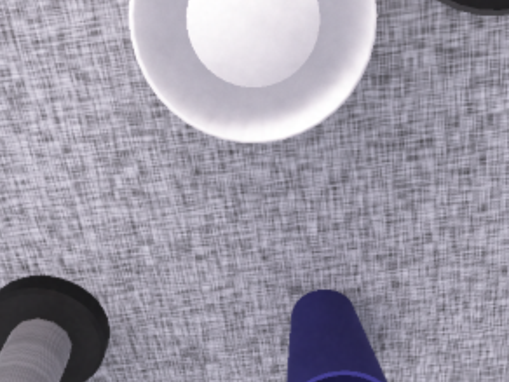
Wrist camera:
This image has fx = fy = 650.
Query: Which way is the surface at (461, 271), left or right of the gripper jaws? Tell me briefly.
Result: Aligning the TCP with the surface at (461, 271) requires a shift to the right.
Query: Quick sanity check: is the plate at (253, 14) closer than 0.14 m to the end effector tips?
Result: no
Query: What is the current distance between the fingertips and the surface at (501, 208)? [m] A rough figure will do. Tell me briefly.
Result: From the end effector fingertips to the surface at (501, 208) it is 0.37 m.
